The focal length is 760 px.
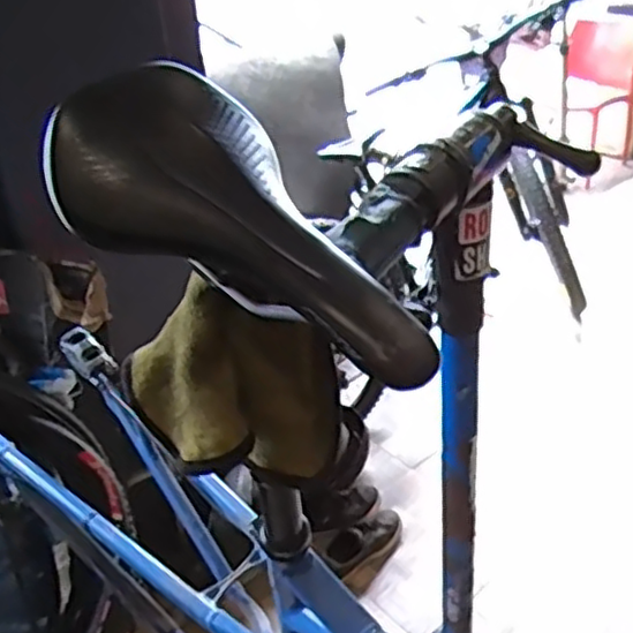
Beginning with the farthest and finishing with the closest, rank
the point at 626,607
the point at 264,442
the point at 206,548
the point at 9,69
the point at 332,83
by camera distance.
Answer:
the point at 332,83, the point at 626,607, the point at 9,69, the point at 206,548, the point at 264,442

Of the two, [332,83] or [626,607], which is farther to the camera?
[332,83]

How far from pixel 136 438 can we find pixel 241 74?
5.282 ft

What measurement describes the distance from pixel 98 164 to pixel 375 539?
1648mm

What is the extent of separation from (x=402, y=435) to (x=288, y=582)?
5.671 ft

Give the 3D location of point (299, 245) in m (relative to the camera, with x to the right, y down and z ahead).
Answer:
(-0.009, -0.039, 0.413)

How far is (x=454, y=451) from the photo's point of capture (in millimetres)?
847

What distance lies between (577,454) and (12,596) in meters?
1.497

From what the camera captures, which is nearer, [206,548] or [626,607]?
[206,548]

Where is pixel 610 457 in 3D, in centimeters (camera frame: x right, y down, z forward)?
(83.0, 39.7, 214.4)

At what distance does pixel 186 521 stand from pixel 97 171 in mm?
687

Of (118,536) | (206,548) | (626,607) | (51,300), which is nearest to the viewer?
(118,536)

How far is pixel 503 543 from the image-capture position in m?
1.854

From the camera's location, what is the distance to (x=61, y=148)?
424mm

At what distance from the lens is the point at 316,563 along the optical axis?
2.062ft

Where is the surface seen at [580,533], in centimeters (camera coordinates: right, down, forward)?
(66.3, 54.4, 190.9)

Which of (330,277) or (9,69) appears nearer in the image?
(330,277)

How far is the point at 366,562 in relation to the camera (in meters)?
1.913

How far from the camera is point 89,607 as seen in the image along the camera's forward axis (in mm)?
1283

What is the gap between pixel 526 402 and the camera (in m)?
2.232

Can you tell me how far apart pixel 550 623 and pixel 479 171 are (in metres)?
1.423

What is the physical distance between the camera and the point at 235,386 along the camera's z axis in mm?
450

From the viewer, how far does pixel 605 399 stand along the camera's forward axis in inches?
94.56
